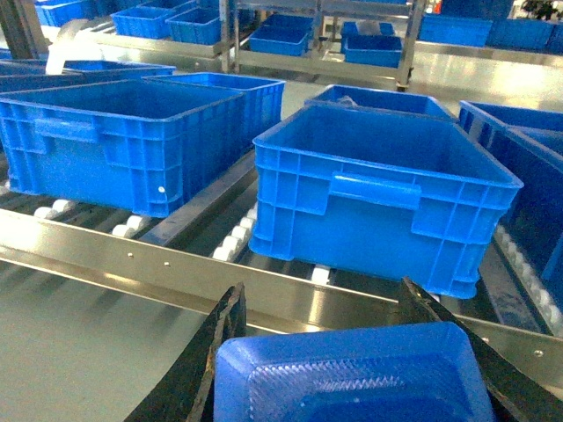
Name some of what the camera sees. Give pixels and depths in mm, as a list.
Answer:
- blue bin (378,198): 417 mm

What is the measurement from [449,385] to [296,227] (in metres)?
0.433

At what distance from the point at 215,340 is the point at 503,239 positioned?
70.9 cm

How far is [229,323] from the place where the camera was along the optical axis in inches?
2.86

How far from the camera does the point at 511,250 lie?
60.8cm

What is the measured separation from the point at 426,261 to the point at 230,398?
45.2 centimetres

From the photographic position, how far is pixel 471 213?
412 millimetres

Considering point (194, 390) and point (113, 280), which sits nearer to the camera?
point (194, 390)

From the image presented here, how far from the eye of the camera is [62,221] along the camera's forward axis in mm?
597

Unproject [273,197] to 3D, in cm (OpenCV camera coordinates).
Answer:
(-2.2, -3.1, 48.3)

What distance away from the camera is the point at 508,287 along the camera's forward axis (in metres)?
0.467

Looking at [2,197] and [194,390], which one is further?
[2,197]

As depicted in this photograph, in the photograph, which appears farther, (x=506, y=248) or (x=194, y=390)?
(x=506, y=248)

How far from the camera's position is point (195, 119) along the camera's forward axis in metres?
0.612

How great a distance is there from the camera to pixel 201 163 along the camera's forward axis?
26.70 inches

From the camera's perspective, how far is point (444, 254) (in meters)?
0.458

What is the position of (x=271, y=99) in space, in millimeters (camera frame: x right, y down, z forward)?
(-56, -378, 1110)

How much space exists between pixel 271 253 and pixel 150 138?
0.813 ft
